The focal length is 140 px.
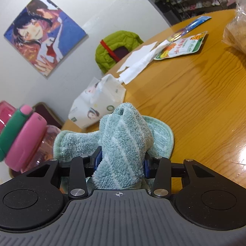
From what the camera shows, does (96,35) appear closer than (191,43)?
No

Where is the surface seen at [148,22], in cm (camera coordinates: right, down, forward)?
(30.1, -116.4, 131.4)

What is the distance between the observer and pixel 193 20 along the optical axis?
395 mm

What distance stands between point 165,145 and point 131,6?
1.691 m

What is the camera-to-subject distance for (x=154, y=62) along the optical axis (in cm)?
37.7

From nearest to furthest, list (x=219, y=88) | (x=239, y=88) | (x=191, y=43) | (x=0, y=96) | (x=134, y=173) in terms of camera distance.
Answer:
(x=134, y=173) → (x=239, y=88) → (x=219, y=88) → (x=191, y=43) → (x=0, y=96)

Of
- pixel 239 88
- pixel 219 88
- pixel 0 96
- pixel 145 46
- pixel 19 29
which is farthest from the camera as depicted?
pixel 0 96

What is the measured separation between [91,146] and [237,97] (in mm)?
185

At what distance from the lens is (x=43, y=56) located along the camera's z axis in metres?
1.287

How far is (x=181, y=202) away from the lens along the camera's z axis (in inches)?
2.02

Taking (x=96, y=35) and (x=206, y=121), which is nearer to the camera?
(x=206, y=121)

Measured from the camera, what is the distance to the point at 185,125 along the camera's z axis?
0.175m

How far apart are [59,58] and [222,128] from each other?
1634 mm

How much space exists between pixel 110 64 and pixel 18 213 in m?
1.428

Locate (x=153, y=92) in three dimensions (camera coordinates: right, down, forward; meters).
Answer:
(0.062, -0.063, 0.281)

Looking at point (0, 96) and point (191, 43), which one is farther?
point (0, 96)

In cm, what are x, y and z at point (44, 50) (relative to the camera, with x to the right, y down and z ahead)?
(-88.3, -81.0, 125.6)

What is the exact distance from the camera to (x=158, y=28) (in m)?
1.368

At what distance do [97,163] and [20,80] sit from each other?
184.2cm

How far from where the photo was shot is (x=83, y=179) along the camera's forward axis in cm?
6.8

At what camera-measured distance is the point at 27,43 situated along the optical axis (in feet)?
3.788

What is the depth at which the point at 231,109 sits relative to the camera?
134mm

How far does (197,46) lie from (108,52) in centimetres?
117.3
